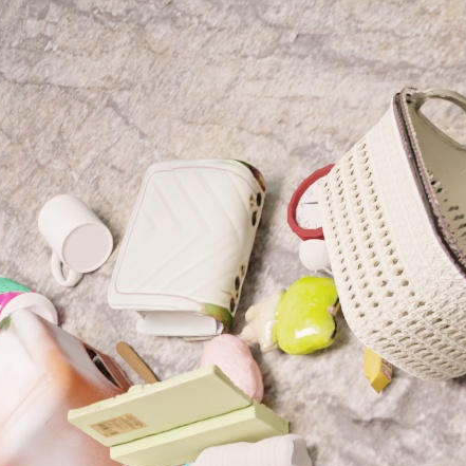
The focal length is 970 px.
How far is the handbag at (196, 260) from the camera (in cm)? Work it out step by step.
Endpoints: (208, 159), (164, 336)
True size ≈ 20.9 cm
Apparent size = √((208 - 164)² + (336 - 159)²) = 182 px
Distance from the camera = focal length · true size / apparent size = 970 · 20.9 / 182 = 111.4 cm
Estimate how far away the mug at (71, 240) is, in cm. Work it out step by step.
Endpoints: (45, 202), (94, 271)
True size ≈ 11.4 cm
Apparent size = √((94 - 45)² + (271 - 202)²) = 85 px
Distance from the camera = focal length · true size / apparent size = 970 · 11.4 / 85 = 130.1 cm
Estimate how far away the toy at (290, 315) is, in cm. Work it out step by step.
Endpoints: (245, 314), (336, 314)
True size ≈ 9.3 cm
Apparent size = 336 - 245 = 91 px
Distance from the camera = focal length · true size / apparent size = 970 · 9.3 / 91 = 99.1 cm
